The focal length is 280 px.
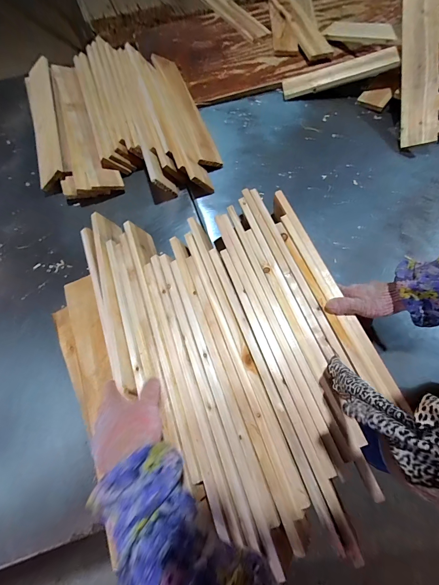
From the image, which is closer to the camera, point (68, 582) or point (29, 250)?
point (29, 250)

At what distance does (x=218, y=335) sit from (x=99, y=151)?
0.560m

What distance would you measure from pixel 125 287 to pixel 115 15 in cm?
219.7

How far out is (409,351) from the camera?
1.737 feet

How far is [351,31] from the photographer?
857mm

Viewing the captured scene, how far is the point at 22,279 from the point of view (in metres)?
0.626

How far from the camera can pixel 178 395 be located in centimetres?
44.7

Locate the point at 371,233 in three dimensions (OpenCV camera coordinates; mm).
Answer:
(354, -139, 642)

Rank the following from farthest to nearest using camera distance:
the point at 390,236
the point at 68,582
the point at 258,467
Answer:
the point at 68,582
the point at 390,236
the point at 258,467

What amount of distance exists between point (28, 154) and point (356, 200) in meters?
0.894

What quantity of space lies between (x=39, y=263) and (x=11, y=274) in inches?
2.42

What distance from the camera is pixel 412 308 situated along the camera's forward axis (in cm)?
43.2

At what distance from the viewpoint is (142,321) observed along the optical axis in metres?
0.497

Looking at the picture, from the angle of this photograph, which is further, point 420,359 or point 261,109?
point 261,109

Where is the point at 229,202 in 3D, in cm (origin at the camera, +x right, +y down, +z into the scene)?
(2.6, -22.9, 70.1)

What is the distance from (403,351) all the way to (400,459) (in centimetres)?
33.9

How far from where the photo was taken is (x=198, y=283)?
1.711ft

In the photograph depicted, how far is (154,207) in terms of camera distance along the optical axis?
0.711m

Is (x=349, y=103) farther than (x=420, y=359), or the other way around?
(x=349, y=103)

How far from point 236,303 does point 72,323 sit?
0.322 meters

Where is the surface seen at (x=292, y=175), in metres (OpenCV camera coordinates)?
(0.190, -0.305, 0.717)

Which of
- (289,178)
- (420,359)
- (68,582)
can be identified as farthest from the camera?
(68,582)

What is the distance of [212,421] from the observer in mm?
431
